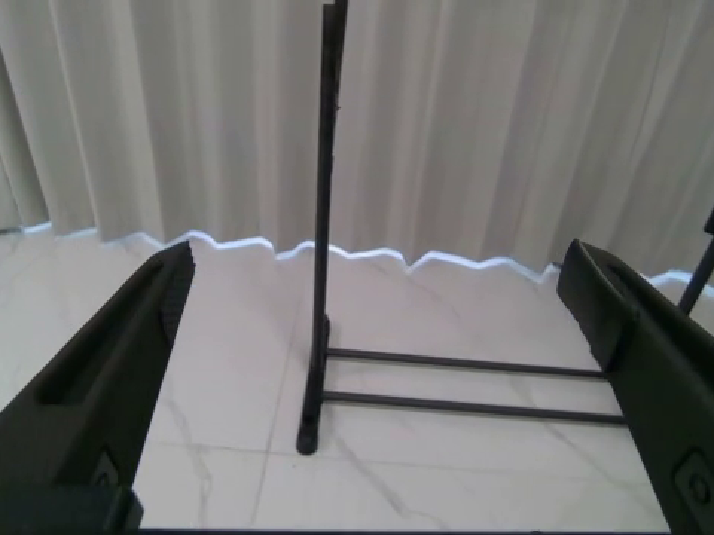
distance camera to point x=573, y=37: 1.26 m
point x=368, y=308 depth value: 1.33 m
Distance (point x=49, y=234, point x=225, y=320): 0.72 m
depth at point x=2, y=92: 1.28 m
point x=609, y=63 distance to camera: 1.28 m
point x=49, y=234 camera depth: 1.47 m
